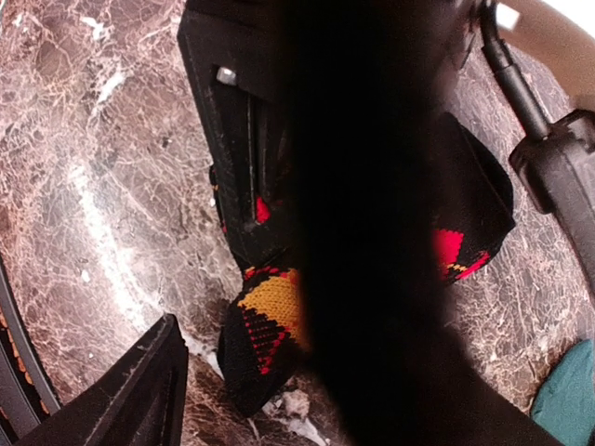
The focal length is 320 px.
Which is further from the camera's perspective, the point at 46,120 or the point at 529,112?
the point at 46,120

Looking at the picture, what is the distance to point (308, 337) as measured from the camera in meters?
0.098

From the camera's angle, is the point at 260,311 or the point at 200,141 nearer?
the point at 260,311

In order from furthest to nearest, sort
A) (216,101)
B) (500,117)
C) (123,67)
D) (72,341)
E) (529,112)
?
(500,117) > (123,67) > (72,341) > (216,101) > (529,112)

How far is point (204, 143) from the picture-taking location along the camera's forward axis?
0.436 feet

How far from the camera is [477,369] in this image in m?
0.139

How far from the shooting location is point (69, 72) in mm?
126

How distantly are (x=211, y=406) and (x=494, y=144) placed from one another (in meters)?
0.208

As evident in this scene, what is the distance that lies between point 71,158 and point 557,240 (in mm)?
291

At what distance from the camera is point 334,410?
0.124 meters

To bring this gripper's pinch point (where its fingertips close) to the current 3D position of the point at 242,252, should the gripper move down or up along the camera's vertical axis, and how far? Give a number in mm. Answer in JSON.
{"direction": "up", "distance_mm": 20}

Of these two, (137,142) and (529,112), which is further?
(137,142)

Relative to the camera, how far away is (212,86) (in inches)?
2.99

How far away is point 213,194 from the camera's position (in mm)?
130

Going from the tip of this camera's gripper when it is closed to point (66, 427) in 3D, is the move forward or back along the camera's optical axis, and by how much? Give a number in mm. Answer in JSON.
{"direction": "back", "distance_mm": 44}

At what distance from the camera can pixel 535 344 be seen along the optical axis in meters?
0.149

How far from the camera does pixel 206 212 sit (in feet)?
0.422

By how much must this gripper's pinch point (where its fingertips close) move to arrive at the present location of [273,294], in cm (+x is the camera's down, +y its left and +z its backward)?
(-0.8, 0.6, -1.6)

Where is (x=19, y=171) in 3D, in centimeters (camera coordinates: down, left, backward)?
(-2.5, 12.9, -11.5)

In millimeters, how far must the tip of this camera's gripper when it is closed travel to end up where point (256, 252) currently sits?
34

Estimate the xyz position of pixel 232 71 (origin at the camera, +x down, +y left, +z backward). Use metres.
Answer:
(-0.036, 0.013, -0.069)

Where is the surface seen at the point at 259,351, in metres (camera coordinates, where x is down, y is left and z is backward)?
(0.036, 0.008, -0.086)

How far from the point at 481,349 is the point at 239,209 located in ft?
0.477

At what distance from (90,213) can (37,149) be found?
0.048 metres

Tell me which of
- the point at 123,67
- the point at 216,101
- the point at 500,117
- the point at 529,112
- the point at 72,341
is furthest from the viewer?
the point at 500,117

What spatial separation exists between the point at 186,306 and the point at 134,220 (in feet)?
0.136

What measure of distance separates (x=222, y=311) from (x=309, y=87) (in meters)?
0.093
